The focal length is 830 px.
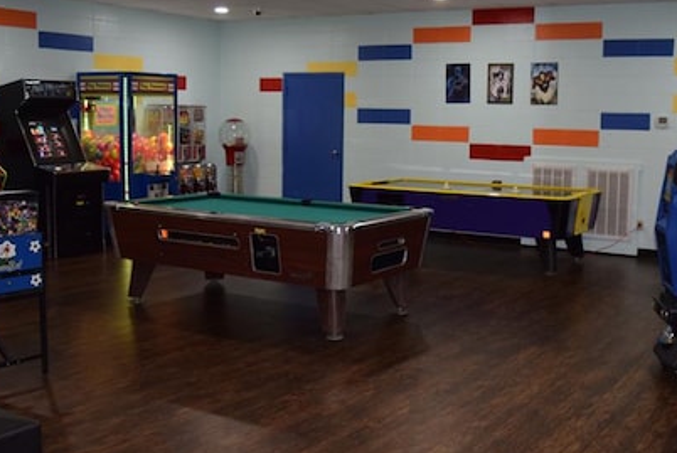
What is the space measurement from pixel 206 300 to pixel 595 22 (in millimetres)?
4969

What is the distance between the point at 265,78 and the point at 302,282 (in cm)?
614

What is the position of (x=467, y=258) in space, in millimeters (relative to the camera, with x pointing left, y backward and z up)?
(-1269, -8118, -315)

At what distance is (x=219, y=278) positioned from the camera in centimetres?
707

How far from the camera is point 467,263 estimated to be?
25.8 ft

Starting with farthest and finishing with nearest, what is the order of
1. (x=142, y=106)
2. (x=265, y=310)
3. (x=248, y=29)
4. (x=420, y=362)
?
(x=248, y=29) → (x=142, y=106) → (x=265, y=310) → (x=420, y=362)

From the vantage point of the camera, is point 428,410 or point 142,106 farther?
point 142,106

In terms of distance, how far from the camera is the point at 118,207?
20.0 feet

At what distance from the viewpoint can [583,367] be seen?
4749 mm

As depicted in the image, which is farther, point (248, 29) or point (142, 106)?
point (248, 29)

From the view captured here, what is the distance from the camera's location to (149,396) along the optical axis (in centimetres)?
432

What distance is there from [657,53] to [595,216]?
71.6 inches

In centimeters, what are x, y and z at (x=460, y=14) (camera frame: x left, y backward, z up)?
(-138, -921, 240)

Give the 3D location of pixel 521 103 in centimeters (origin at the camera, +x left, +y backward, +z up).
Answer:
(-202, -899, 136)

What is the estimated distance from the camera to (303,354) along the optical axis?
502 centimetres

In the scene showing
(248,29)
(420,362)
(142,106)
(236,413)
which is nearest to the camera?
(236,413)

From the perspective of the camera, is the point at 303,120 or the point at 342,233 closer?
the point at 342,233

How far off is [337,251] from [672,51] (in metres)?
4.93

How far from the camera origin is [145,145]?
30.2ft

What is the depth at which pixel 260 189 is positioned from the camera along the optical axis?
440 inches

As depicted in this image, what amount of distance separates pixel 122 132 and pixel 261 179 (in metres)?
2.57

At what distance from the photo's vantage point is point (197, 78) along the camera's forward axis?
36.0 feet

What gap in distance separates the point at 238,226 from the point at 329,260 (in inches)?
28.5
